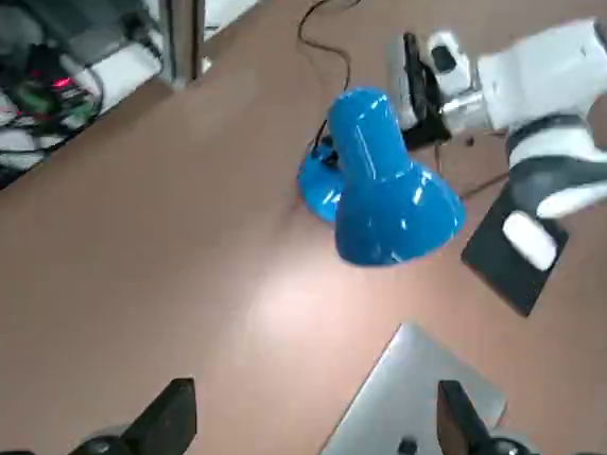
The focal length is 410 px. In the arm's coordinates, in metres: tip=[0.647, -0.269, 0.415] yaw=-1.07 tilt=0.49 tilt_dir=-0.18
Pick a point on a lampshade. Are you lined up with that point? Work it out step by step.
Lampshade: pixel (399, 212)
Going straight down, the gripper lands at: (239, 366)
Offset right in the image ≈ 0.085 m
Offset up in the image ≈ 0.114 m
Image right, in the arm's axes = (cos(yaw), sin(yaw)) = (cos(-1.07), sin(-1.07)) = (0.480, -0.877)
Image up, in the arm's axes = (-sin(yaw), cos(yaw)) = (0.877, 0.480)
Move = offset right · image right + offset up · image up = 0.085 · (0.480, -0.877) + 0.114 · (0.877, 0.480) = (0.141, -0.020) m
Target = tip + move = (0.647, -0.269) + (0.141, -0.020) = (0.788, -0.289) m
Distance to move = √(0.141² + (-0.020)²) = 0.142 m
Lined up (within 0.02 m)? 0.142 ≥ 0.02, so no
